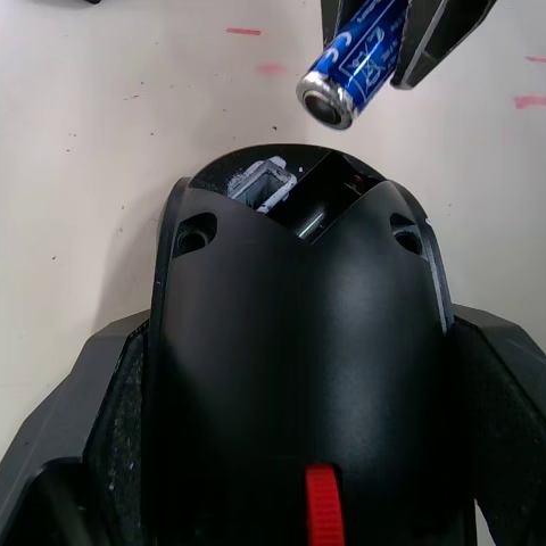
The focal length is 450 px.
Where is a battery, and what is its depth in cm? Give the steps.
Location: (357, 61)
Opposite edges: (335, 38), (385, 79)
Span in pixels = sqrt((385 - 335)**2 + (79 - 38)**2) = 65 px
Physical span ~ 1.4 cm
Distance from the camera = focal length * physical span / span in pixels = 450 * 1.4 / 65 = 9.7 cm
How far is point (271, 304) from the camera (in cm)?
7.9
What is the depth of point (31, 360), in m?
0.104
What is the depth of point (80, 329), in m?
0.107
